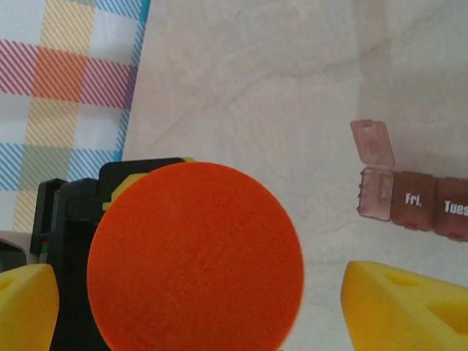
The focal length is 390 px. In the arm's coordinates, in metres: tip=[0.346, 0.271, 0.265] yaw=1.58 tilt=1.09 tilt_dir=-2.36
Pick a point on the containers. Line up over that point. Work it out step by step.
Containers: at (435, 205)
Spot straight below the gripper: (197, 283)
Error right in the image ~ -0.040 m (as if seen from straight overhead; perspective puts the point's pixel right of the landing spot)
Error up in the image ~ 0.026 m
Image right, in the arm's axes = (cos(yaw), sin(yaw)) = (cos(1.58), sin(1.58)) = (-0.009, 1.000)
Image up, in the arm's axes = (-sin(yaw), cos(yaw)) = (-1.000, -0.009)
Move = error right * image right + error up * image up = -0.040 * (-0.009, 1.000) + 0.026 * (-1.000, -0.009) = (-0.026, -0.040) m
New position = tip + move = (0.346, 0.271) + (-0.026, -0.040) = (0.320, 0.231) m
Length of the move = sqrt((-0.026)**2 + (-0.040)**2) = 0.048 m
Lined up before the move (within 0.02 m)? 0.048 >= 0.02, so no
